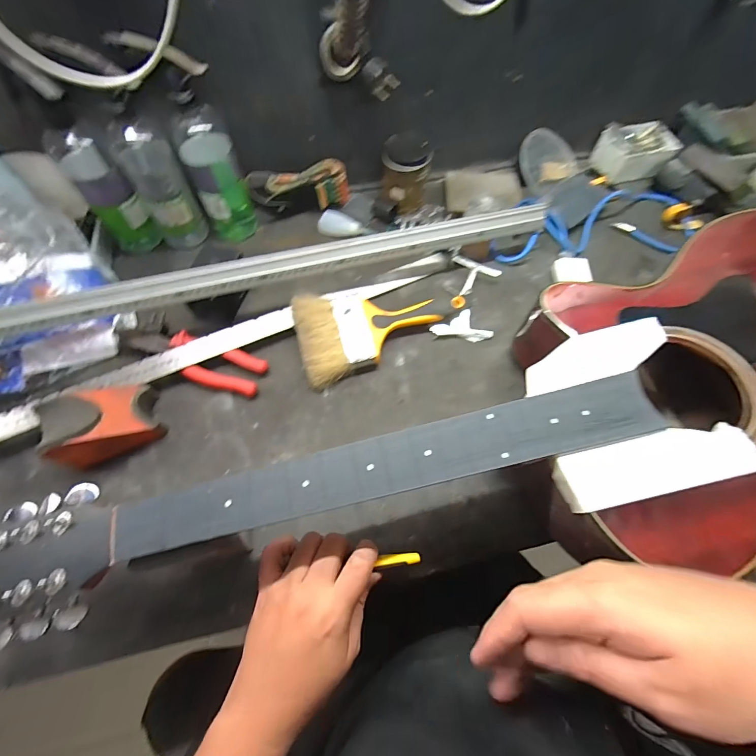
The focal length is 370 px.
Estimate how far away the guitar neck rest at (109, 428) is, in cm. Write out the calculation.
Opposite edges: (45, 449), (152, 409)
Real size ~ 12.6 cm
Apparent size = sqrt((152 - 45)**2 + (449 - 409)**2) = 114 px
Distance = focal length * real size / apparent size = 370 * 12.6 / 114 = 40.9 cm
